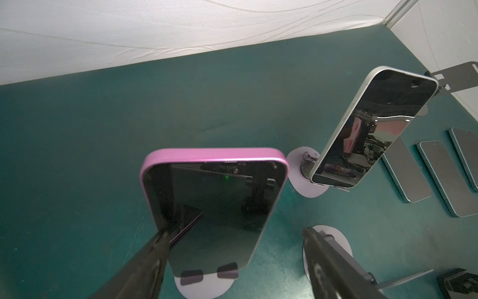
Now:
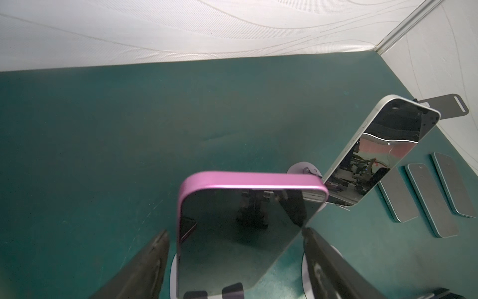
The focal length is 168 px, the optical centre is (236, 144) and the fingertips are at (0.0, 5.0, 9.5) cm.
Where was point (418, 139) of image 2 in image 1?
[415, 113]
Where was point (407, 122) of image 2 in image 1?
[401, 95]
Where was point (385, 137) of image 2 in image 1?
[377, 114]
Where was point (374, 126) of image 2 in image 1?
[364, 102]
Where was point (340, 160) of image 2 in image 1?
[336, 140]
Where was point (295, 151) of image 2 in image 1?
[295, 136]
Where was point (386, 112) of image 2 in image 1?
[375, 86]
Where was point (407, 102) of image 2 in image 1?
[398, 72]
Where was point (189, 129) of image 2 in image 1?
[185, 122]
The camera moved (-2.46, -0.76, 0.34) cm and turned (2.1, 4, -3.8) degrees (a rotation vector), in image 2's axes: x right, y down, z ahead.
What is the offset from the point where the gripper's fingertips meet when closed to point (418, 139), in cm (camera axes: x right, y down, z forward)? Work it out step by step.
In image 1: (415, 113)
Lens distortion: small
Without the rotation = (415, 113) rotated by (-2.1, -4, 3.8) degrees = (392, 132)
Disparity in x = 392 - 418 = -26 px
Pixels from centre = 392 - 236 = 156 px
Depth = (focal length * move right - pixels from centre * move ahead) / disparity = (168 * (-2.46) - 156 * 0.34) / (-26) = (-413.28 - 53.04) / (-26) = -466.32 / (-26) = 17.9 cm
Right of the camera = (x - centre x) * depth / focal length = (418 - 236) * 17.9 / 168 = 19.4 cm
Down from the camera = (y - centre y) * depth / focal length = (139 - 144) * 17.9 / 168 = -0.5 cm
Offset = (right, down, depth) - fingertips = (19.4, -0.5, 17.9) - (0.0, 5.0, 9.5) = (19.4, -5.5, 8.4) cm
Would closing now pinch that exact spot? no
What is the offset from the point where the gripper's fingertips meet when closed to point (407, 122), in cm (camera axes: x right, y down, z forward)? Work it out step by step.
In image 1: (401, 95)
Lens distortion: small
Without the rotation = (401, 95) rotated by (-2.1, -4, 3.8) degrees = (381, 114)
Disparity in x = 381 - 407 = -26 px
Pixels from centre = 381 - 236 = 145 px
Depth = (focal length * move right - pixels from centre * move ahead) / disparity = (168 * (-2.46) - 145 * 0.34) / (-26) = (-413.28 - 49.3) / (-26) = -462.58 / (-26) = 17.8 cm
Right of the camera ~ 18.2 cm
Down from the camera ~ -2.2 cm
Offset = (right, down, depth) - fingertips = (18.2, -2.2, 17.8) - (0.0, 5.0, 9.5) = (18.2, -7.2, 8.3) cm
Would closing now pinch that exact spot? no
